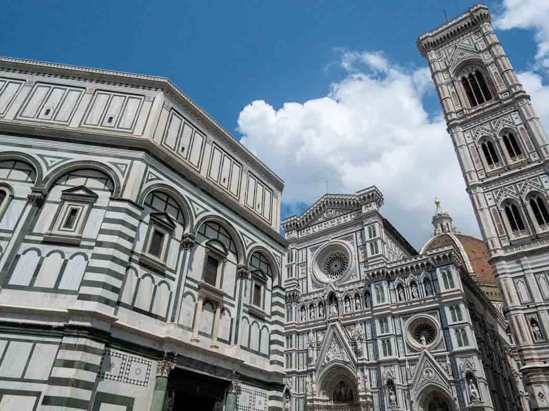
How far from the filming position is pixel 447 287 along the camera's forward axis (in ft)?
97.1

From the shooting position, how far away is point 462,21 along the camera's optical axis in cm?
4236

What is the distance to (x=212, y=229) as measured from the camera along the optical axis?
14.3 meters

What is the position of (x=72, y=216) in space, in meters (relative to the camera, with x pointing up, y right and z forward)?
(-0.33, -6.07, 11.04)

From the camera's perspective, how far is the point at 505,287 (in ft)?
89.1

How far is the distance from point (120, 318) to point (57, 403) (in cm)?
240

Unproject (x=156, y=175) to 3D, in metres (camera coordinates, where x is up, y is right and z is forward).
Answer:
(1.02, -4.10, 12.76)

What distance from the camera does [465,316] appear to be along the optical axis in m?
27.7

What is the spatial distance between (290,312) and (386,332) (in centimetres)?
1011

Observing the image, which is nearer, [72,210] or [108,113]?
[72,210]

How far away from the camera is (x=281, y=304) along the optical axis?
53.0 feet

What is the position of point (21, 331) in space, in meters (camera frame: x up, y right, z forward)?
(-3.09, -6.21, 9.01)

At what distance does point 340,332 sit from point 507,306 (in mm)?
13142

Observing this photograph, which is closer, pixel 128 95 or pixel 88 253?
pixel 88 253

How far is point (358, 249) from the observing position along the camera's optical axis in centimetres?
3699

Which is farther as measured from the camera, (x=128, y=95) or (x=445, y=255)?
(x=445, y=255)

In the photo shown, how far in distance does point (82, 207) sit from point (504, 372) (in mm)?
40922

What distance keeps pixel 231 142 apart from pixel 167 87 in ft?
12.6

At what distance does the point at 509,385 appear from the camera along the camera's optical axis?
35.5 metres

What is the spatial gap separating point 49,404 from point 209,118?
11882 millimetres

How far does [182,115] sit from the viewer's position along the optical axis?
50.4 ft

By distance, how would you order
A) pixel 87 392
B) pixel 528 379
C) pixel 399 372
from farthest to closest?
pixel 399 372, pixel 528 379, pixel 87 392

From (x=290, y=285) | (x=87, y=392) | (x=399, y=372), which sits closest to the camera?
(x=87, y=392)
